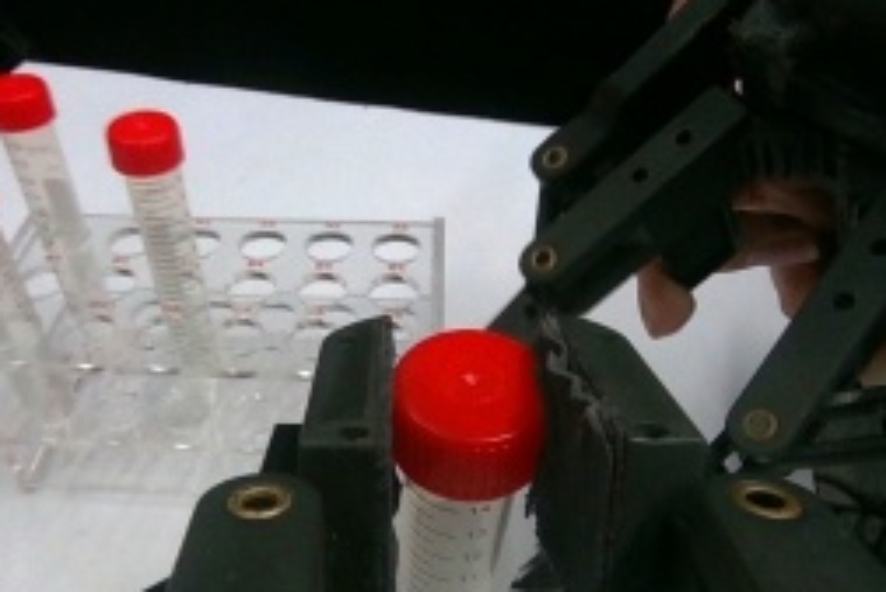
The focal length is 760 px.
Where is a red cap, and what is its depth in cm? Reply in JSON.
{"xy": [471, 411], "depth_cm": 8.3}
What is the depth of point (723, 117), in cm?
14.3
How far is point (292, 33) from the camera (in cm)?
102.0
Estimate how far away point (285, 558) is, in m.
0.06
